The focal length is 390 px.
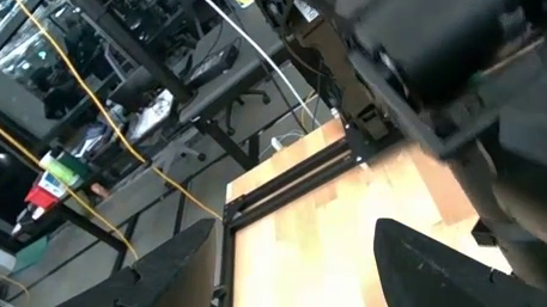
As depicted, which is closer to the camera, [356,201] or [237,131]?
[356,201]

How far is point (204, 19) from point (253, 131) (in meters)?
0.966

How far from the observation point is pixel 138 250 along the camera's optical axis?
3.138 m

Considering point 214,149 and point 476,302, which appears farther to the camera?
point 214,149

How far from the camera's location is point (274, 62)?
3.336 feet

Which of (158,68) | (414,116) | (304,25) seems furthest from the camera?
(158,68)

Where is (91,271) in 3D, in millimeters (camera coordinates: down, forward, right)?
(1089, 3413, -1675)

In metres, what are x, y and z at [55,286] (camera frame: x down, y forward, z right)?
(1.343, 3.720, -2.206)

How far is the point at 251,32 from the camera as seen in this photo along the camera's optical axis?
1181mm

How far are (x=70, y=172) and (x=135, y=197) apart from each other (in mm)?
1739

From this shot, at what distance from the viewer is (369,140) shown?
2.359 feet

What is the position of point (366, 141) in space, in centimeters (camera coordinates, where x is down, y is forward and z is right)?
(-2.1, 72.2, 16.9)

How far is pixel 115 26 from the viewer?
996mm

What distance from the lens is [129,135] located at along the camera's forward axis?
220.1 centimetres

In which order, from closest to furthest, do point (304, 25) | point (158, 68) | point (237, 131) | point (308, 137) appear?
point (304, 25) → point (308, 137) → point (158, 68) → point (237, 131)

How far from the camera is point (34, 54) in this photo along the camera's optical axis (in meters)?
3.528

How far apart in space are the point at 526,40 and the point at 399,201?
1.606 ft

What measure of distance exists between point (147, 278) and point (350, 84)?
53.8 centimetres

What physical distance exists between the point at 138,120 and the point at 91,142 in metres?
0.505

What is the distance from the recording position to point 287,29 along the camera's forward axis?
0.407m

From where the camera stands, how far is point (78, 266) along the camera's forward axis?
3.701m

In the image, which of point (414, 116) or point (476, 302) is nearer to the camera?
point (476, 302)

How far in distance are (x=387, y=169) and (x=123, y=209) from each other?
3.753 metres
